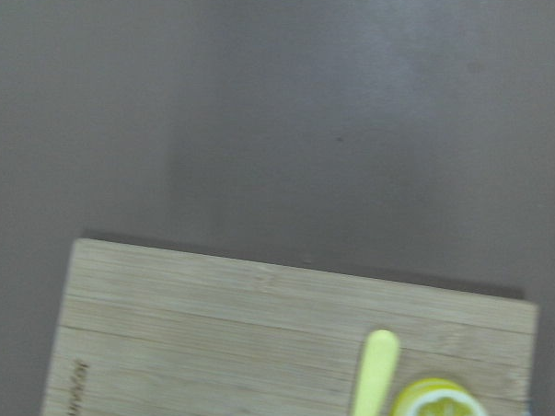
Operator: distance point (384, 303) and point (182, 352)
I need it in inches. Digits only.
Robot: 5.7
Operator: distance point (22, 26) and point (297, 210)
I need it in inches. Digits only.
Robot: 10.8
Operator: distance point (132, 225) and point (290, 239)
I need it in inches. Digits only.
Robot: 4.8
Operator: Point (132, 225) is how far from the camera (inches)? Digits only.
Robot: 13.0
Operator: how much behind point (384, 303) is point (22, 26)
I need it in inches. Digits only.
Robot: 2.3
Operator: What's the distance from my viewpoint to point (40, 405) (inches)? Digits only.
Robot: 12.8
